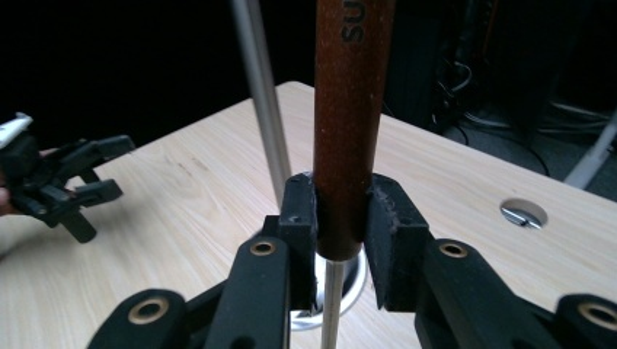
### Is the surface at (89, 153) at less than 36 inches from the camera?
Yes.

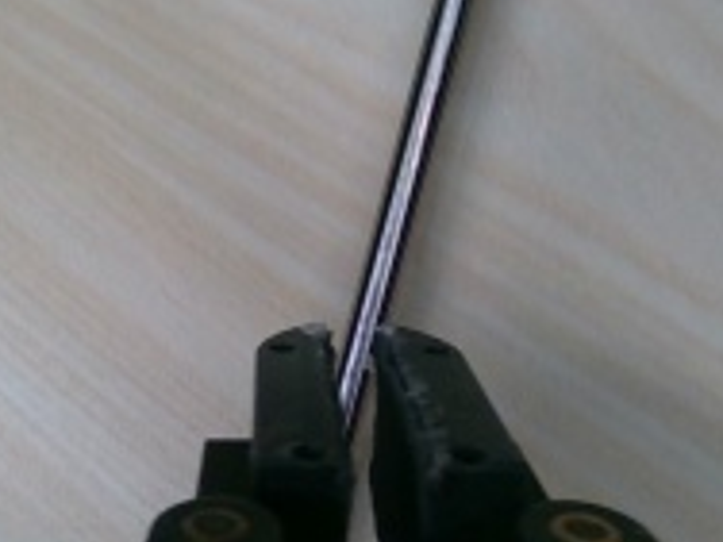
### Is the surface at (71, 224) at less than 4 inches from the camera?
No.

